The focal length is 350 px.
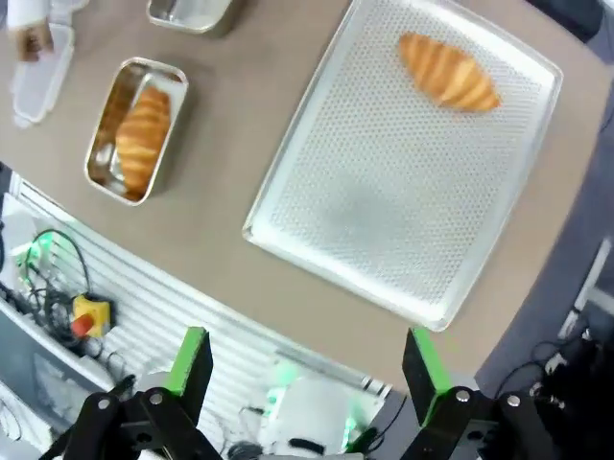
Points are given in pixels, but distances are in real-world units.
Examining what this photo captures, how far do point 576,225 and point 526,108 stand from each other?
47.56 inches

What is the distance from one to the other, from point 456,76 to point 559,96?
0.606 feet

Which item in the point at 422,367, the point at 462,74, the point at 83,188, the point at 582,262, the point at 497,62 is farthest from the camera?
the point at 582,262

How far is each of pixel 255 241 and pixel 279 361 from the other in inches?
11.69

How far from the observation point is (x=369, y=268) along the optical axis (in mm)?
450

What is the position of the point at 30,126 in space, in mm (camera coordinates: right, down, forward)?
(-530, -212, 488)

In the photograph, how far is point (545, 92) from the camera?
0.37 metres

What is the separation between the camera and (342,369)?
2.064 ft

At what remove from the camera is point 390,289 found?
0.45 m

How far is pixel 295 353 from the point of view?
64.0 centimetres

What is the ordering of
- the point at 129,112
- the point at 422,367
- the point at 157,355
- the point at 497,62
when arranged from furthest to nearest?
the point at 157,355
the point at 129,112
the point at 497,62
the point at 422,367

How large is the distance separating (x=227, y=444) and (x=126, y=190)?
617 millimetres

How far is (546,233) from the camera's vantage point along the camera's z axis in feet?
1.34

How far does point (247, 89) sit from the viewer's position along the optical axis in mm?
430

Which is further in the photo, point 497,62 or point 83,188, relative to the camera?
point 83,188

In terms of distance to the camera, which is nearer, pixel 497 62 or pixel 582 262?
pixel 497 62

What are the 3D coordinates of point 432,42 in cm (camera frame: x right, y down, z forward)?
(14.9, -23.3, 35.4)

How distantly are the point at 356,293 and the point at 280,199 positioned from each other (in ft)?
0.52

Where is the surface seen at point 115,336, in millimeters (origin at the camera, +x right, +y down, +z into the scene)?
(-443, 230, 698)

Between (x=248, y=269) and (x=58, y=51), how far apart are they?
1.778 feet

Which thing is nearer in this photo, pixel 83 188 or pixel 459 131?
pixel 459 131

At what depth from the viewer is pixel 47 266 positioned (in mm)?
687

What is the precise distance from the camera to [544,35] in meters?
0.36
